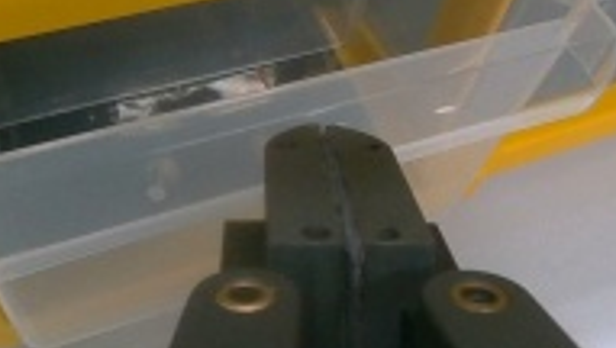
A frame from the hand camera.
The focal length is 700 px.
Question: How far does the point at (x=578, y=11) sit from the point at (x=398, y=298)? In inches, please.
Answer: Measured point to point, the point at (x=398, y=298) and the point at (x=578, y=11) are 2.9 inches apart.

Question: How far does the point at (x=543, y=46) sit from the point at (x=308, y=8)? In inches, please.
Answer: Measured point to point, the point at (x=308, y=8) and the point at (x=543, y=46) are 4.3 inches apart.

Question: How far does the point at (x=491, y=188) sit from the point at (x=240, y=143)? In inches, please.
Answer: Measured point to point, the point at (x=240, y=143) and the point at (x=491, y=188) are 5.9 inches apart.

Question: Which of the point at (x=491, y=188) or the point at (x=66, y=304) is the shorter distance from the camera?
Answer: For the point at (x=491, y=188) versus the point at (x=66, y=304), closer to the camera is the point at (x=66, y=304).

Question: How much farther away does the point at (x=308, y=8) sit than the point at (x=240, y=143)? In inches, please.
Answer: Along the optical axis, the point at (x=308, y=8) is offset behind the point at (x=240, y=143) by 4.9 inches.

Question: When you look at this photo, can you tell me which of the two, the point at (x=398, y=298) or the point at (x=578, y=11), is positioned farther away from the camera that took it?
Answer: Between the point at (x=398, y=298) and the point at (x=578, y=11), the greater distance from the camera belongs to the point at (x=578, y=11).

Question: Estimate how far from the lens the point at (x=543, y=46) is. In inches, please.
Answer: The depth of the point at (x=543, y=46) is 4.9 inches.

